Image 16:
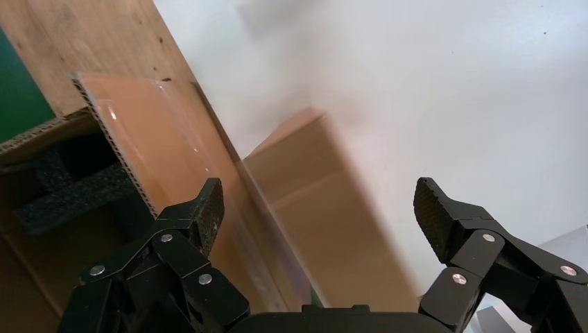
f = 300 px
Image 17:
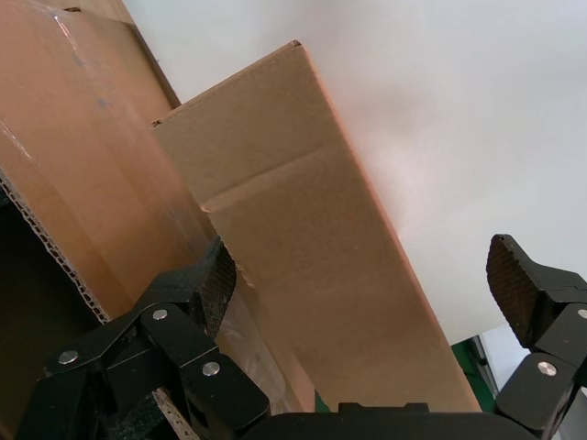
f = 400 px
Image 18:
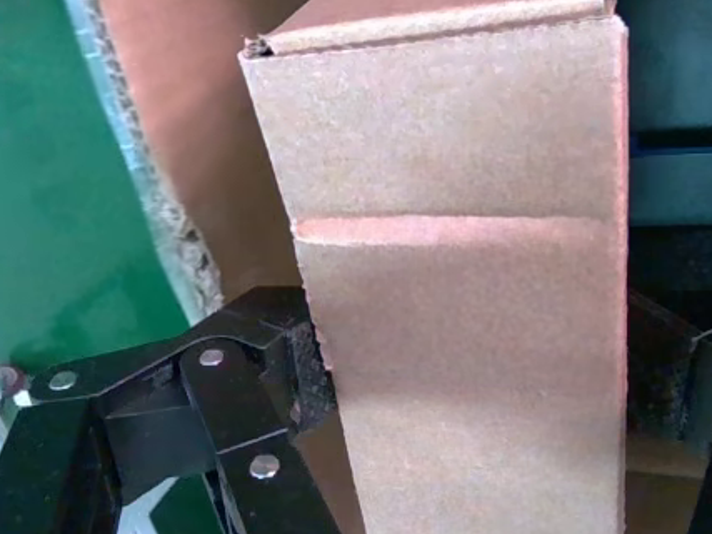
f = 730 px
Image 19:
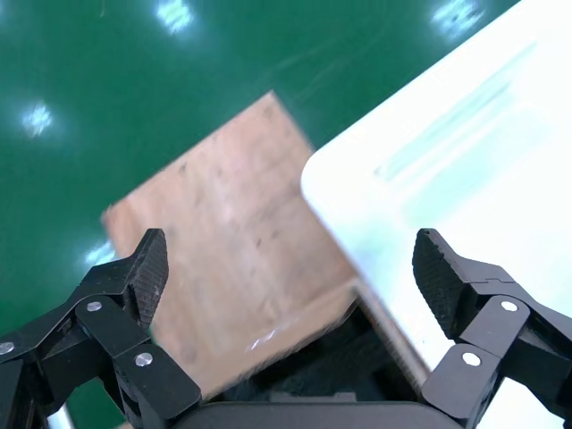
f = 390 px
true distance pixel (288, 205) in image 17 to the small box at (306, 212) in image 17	0.6 cm
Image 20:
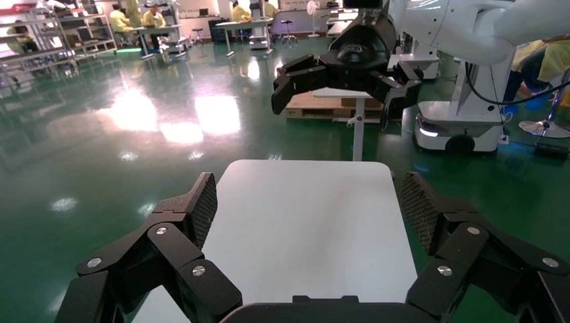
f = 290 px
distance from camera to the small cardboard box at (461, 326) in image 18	12.7 cm
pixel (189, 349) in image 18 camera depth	12.7 cm
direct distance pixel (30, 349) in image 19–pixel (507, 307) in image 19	12.3 cm
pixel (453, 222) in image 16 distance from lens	11.7 cm
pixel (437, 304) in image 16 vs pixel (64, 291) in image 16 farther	pixel (64, 291) in image 16
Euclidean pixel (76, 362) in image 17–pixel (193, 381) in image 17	3.0 cm
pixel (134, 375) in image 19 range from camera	8.1 cm
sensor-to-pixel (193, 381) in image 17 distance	8.6 cm
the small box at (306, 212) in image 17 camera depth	12.7 cm
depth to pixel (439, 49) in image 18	10.4 cm
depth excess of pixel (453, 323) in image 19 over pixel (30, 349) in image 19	4.1 cm
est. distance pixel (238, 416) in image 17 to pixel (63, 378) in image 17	4.2 cm
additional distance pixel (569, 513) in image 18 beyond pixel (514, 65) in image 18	4.0 cm
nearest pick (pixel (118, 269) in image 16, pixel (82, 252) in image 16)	pixel (118, 269) in image 16
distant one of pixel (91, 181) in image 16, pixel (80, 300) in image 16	pixel (91, 181) in image 16
